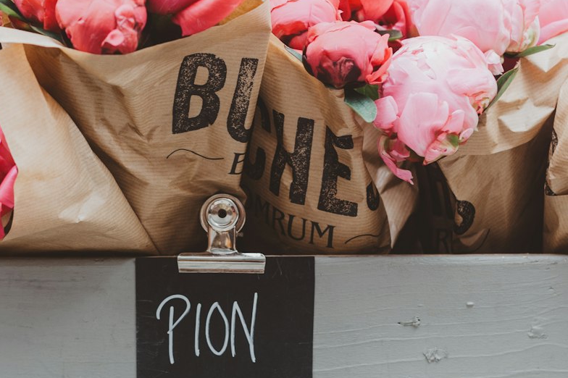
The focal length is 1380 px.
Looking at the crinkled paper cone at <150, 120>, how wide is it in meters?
0.22

